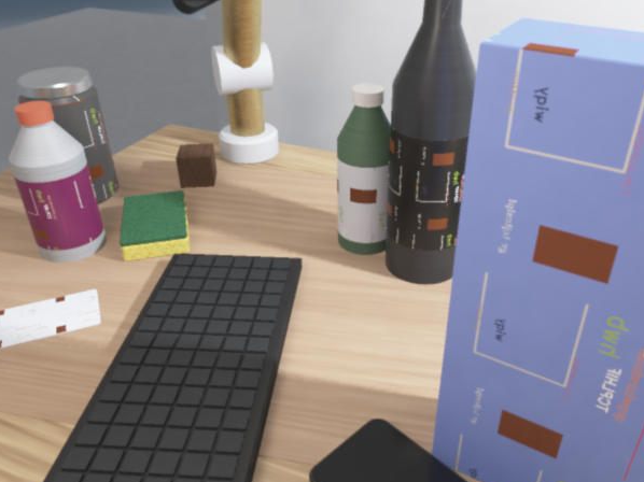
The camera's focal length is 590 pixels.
In this image, the depth of the sponge located at (154, 226) is roughly 62.4 cm.
Measured from the camera, the point at (135, 438) is 40.4 cm away.
The z-distance from the camera to the bottle located at (363, 173) is 56.2 cm.
The point at (350, 141) appears at a camera distance of 55.4 cm.
